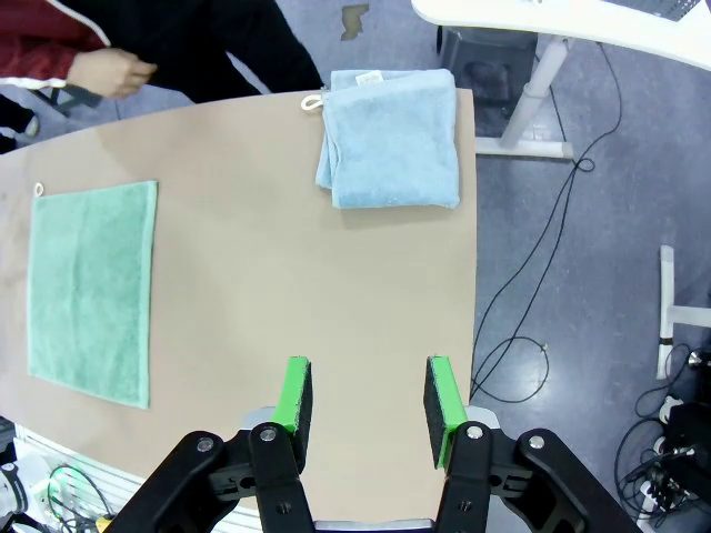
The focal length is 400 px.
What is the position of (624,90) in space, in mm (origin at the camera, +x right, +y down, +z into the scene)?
(1089, -745, 1255)

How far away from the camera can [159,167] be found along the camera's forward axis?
0.552m

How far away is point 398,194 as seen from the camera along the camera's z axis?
0.461 metres

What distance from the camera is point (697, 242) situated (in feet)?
3.883

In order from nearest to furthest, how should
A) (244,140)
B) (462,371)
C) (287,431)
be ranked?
(287,431)
(462,371)
(244,140)

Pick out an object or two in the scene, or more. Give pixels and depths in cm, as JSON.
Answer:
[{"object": "white table", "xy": [577, 17], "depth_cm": 46.4}, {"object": "light blue towel", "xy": [391, 140], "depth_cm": 47.3}, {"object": "tag", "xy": [371, 77], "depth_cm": 48.3}, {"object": "floor", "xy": [633, 200], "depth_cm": 124.1}]

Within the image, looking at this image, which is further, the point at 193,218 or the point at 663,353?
the point at 663,353

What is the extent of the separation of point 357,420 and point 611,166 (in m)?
1.363

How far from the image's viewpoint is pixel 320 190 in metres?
0.510

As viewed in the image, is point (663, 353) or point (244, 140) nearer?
point (244, 140)

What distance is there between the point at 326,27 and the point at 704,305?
193.3cm

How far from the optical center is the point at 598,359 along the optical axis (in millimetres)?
1244

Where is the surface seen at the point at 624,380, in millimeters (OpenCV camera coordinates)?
(990, 396, 1220)

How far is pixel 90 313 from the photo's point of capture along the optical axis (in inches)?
22.14

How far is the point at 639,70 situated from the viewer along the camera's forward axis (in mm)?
1243

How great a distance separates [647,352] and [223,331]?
1.457 meters

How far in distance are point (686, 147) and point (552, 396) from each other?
3.858 ft

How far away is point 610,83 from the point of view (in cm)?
126.6
